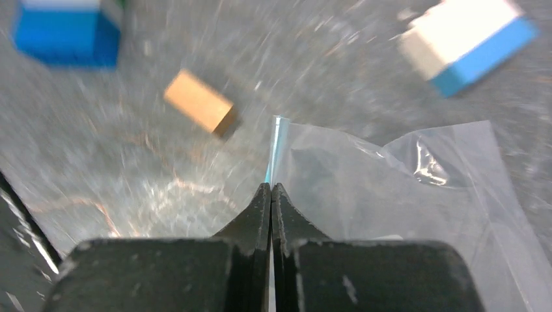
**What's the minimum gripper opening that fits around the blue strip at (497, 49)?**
0.020 meters

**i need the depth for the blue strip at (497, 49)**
0.202 meters

